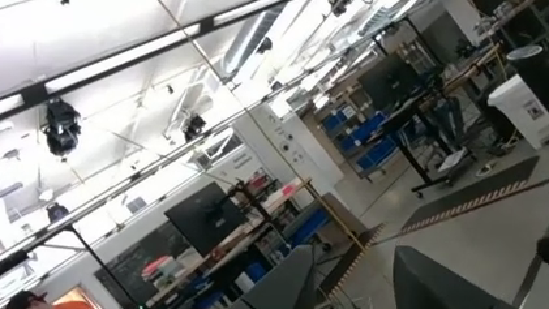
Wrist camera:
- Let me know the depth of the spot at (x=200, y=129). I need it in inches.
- The camera is 222.4 inches from the spot at (x=200, y=129).
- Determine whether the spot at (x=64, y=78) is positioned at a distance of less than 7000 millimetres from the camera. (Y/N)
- Y.
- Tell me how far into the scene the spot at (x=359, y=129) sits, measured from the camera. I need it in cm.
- Its depth is about 554.2 centimetres.
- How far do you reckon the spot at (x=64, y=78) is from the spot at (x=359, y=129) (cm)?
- Just about 366.4 centimetres.
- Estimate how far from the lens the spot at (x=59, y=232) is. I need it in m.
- Around 4.280 metres.
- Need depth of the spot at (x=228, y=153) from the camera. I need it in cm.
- It's about 552.9 centimetres away.
